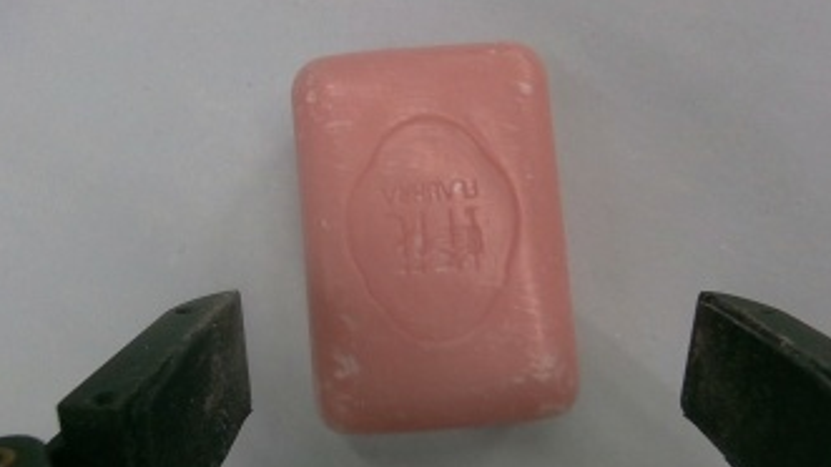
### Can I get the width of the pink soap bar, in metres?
0.049 metres.

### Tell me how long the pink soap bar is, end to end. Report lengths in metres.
0.074 metres.

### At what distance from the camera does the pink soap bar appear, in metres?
0.104 metres.

